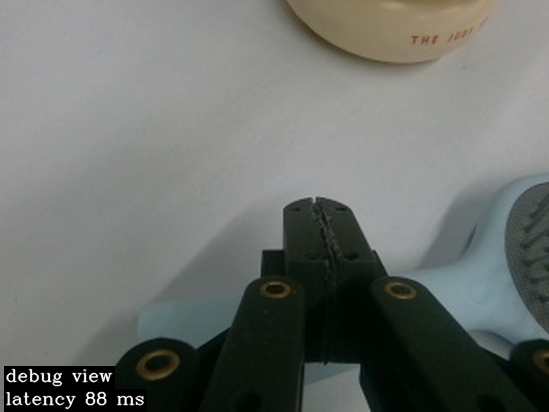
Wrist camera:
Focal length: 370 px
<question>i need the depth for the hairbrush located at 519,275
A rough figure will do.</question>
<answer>5 in.</answer>
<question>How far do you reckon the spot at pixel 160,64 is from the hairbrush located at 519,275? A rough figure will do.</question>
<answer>6 in.</answer>
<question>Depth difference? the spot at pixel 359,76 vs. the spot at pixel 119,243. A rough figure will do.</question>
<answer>2 in.</answer>
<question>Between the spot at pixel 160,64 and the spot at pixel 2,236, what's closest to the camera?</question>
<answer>The spot at pixel 2,236.</answer>
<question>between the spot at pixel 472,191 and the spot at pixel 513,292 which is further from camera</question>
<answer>The spot at pixel 472,191.</answer>
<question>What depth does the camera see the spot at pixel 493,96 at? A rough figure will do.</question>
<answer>7 in.</answer>
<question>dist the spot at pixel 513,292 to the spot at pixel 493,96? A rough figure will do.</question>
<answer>4 in.</answer>
